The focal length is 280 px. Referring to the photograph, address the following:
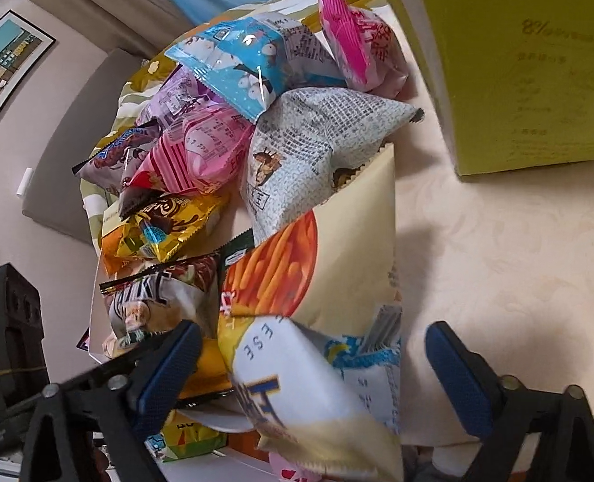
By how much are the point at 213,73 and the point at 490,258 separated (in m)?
0.206

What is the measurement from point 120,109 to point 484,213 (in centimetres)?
131.3

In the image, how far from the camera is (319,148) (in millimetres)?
141

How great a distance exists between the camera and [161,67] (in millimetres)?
970

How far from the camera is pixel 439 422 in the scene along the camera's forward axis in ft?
0.323

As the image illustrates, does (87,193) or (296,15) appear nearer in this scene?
(296,15)

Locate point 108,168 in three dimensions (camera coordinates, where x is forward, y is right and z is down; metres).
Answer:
(0.228, -0.196, -0.075)

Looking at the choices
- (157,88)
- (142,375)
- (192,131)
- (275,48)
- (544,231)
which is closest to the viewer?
(142,375)

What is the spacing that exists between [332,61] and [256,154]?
3.78 inches

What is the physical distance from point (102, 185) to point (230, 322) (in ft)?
0.802

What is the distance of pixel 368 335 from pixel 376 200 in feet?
0.187

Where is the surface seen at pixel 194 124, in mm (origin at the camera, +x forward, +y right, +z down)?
(190, -81, -90)

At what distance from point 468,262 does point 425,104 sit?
11.6 cm

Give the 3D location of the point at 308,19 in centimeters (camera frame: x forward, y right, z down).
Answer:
(63.3, 2.4, -67.5)

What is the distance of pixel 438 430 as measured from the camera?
97mm

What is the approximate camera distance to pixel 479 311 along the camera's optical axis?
108 mm

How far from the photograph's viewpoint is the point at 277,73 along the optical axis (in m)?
0.153

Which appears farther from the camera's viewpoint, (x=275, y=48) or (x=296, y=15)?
(x=296, y=15)

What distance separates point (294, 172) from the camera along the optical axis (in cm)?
14.6

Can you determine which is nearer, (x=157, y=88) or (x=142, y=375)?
(x=142, y=375)

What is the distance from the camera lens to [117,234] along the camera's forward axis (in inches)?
10.56

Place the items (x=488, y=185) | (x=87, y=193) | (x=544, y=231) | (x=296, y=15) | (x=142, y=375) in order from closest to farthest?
(x=142, y=375) → (x=544, y=231) → (x=488, y=185) → (x=296, y=15) → (x=87, y=193)

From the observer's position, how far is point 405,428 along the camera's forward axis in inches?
4.17
